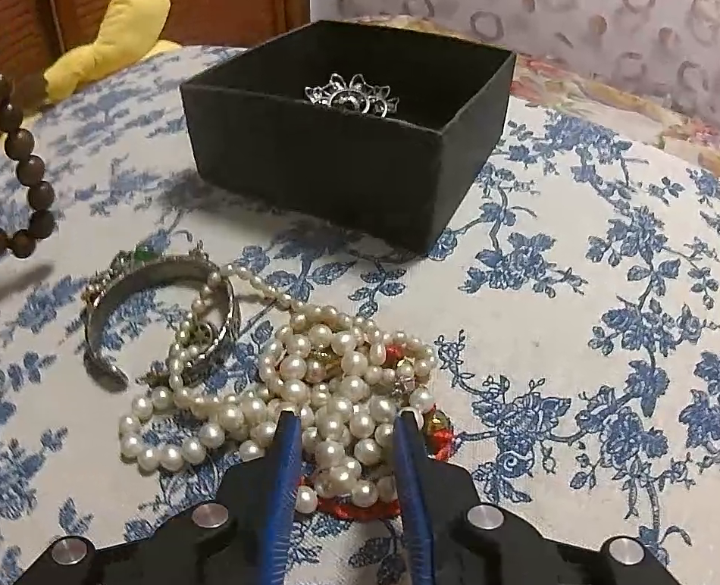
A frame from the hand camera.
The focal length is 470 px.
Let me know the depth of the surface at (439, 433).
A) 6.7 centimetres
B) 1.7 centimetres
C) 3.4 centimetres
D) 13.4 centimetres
D)

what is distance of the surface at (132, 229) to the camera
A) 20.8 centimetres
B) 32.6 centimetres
A)

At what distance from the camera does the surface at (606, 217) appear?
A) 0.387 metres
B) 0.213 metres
B)

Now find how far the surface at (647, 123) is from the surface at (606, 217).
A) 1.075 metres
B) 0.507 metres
A)

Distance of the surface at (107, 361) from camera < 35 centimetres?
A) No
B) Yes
B)

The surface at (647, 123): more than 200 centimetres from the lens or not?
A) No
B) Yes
A)

